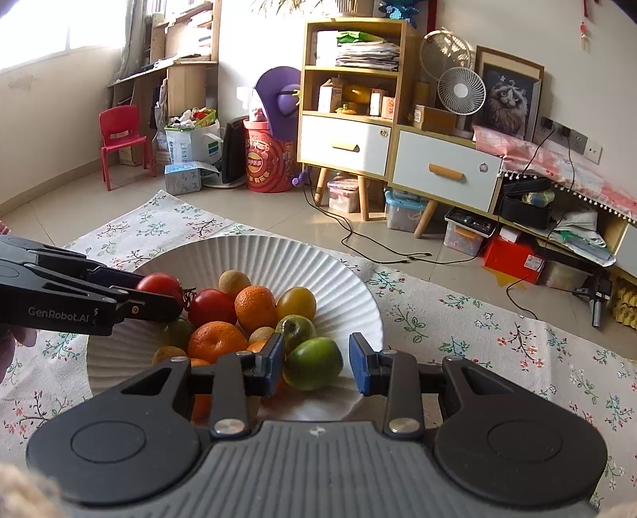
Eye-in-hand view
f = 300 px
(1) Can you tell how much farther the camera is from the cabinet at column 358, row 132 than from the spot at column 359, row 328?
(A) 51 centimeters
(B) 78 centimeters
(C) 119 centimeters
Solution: B
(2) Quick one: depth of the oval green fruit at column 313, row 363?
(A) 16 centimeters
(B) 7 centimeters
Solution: A
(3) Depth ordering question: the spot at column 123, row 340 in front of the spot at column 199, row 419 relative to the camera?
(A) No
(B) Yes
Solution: A
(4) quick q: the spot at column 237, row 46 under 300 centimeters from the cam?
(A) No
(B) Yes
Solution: B
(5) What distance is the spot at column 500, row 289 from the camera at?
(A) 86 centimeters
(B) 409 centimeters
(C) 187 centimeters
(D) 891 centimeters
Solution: A
